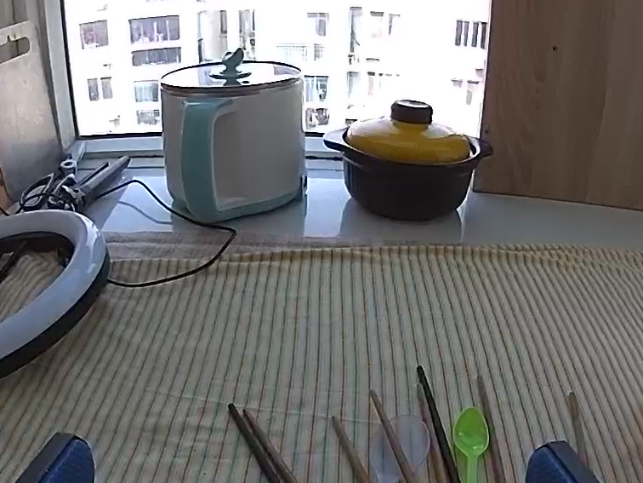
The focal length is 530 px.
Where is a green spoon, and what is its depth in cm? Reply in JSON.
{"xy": [470, 429], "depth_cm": 32.3}
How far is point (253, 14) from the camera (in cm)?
65.9
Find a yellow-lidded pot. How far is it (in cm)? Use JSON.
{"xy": [404, 137], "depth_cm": 55.2}
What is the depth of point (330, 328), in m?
0.419
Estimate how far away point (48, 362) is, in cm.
36.8
